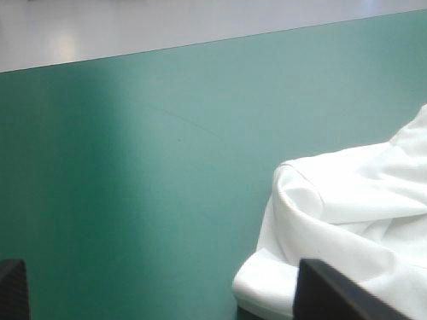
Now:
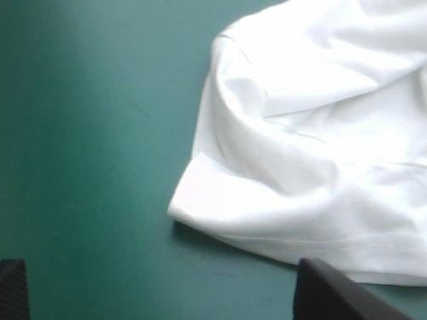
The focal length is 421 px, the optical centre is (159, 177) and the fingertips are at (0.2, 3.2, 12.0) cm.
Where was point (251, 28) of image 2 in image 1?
[309, 164]
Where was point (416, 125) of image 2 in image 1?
out of view
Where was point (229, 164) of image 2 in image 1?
[290, 262]
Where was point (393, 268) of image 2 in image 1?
out of view
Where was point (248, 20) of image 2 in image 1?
[305, 160]
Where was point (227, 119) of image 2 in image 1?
[288, 220]
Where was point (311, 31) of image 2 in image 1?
[361, 169]
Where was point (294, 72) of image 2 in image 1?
[348, 191]
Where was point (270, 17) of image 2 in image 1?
[325, 159]
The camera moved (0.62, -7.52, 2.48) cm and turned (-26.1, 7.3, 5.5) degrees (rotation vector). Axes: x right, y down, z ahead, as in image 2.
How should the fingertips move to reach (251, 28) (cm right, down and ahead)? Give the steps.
In image 1: (309, 164)
Lens distortion: small
Without the rotation = (309, 164) rotated by (26.1, -7.3, -5.5) degrees = (254, -55)
Shift in y = -55 - 28 = -83 px
Pixels from centre = -55 - 177 = -232 px
Depth = (focal length * move down - pixels from centre * move ahead) / shift = (421 * (-7.52) - (-232) * 2.48) / (-83) = (-3165.92 - (-575.36)) / (-83) = -2590.56 / (-83) = 31.2 cm
Right of the camera = (x - centre x) * depth / focal length = (251 - 159) * 31.2 / 421 = 6.8 cm
Down from the camera = (y - centre y) * depth / focal length = (28 - 177) * 31.2 / 421 = -11.0 cm
Offset = (right, down, depth) - fingertips = (6.8, -11.0, 31.2) - (0.2, 3.2, 12.0) = (6.6, -14.2, 19.2) cm
Would closing now pinch that exact spot? no
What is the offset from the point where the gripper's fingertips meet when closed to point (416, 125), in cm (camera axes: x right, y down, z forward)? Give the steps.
In image 1: out of view, so can't triangulate
Depth: about 27.4 cm
Right of the camera: about 16.5 cm
Down from the camera: about -3.4 cm
Offset = (right, down, depth) - fingertips = (16.5, -3.4, 27.4) - (0.2, 3.2, 12.0) = (16.3, -6.6, 15.4) cm
Would closing now pinch that exact spot? no
